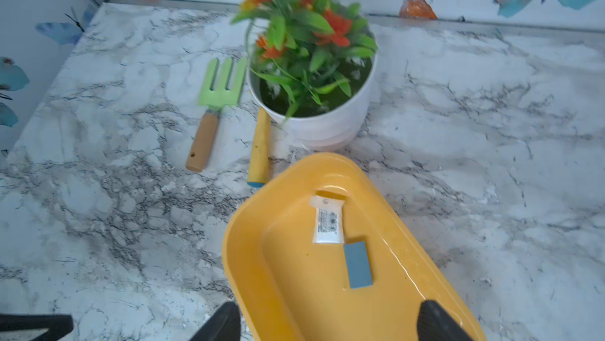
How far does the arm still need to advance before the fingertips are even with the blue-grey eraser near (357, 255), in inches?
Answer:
6
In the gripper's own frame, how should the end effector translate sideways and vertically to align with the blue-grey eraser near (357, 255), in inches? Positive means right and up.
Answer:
(1, -4)
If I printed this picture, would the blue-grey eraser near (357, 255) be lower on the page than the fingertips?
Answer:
no
